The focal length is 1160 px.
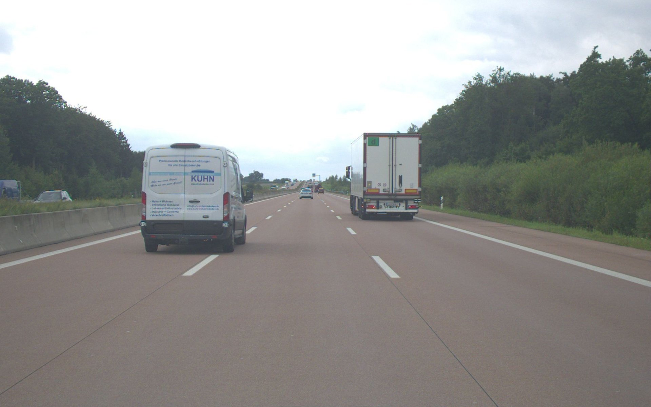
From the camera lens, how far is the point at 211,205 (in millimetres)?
23457

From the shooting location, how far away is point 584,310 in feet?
47.2

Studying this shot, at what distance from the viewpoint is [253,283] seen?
59.2ft

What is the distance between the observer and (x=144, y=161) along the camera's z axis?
925 inches

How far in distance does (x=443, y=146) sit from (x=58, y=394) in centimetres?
4305

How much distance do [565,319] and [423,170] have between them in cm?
3728

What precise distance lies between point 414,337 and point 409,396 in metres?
3.18

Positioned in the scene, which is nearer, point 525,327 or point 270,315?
point 525,327

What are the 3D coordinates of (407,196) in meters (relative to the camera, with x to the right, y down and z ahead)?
(3.68, -0.11, 50.71)

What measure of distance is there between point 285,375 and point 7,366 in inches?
93.1

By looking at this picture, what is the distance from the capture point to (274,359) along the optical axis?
1018 centimetres

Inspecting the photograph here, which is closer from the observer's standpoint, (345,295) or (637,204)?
(345,295)

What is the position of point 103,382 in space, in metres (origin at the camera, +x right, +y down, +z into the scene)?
(-1.69, 1.40, 8.94)

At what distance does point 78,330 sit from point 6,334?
0.74 metres

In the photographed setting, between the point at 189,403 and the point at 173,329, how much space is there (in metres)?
4.17

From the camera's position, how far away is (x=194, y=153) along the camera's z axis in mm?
23470

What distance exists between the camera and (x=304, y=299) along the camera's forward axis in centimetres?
1546

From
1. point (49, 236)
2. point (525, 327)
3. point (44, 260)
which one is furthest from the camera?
point (49, 236)

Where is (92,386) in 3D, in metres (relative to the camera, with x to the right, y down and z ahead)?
(-1.75, 1.40, 8.80)

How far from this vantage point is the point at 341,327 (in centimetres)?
1256

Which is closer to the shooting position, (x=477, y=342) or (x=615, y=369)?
(x=615, y=369)

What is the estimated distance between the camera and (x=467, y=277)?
19428 mm

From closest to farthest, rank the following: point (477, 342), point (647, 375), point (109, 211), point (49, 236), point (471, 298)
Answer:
point (647, 375) < point (477, 342) < point (471, 298) < point (49, 236) < point (109, 211)
